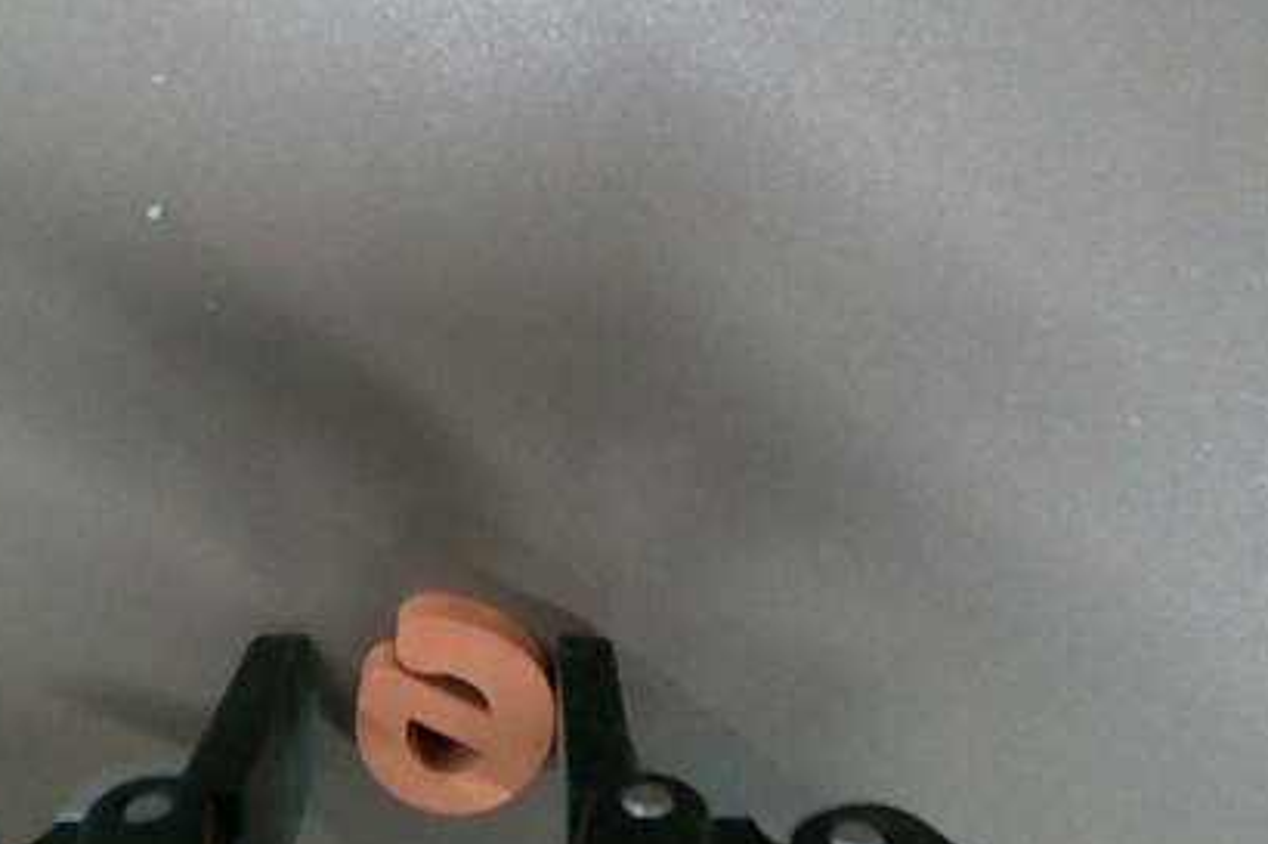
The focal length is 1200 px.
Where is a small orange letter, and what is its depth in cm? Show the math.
Location: (453, 721)
Edge pixels: (423, 808), (490, 609)
Size in pixels = √((490 - 423)² + (808 - 609)²) = 210 px
Actual size ≈ 2.7 cm
Distance from the camera = focal length × actual size / size in pixels = 1200 × 2.7 / 210 = 15.4 cm
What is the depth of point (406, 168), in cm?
14.5
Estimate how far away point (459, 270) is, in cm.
14.7
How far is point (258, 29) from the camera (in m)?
0.143
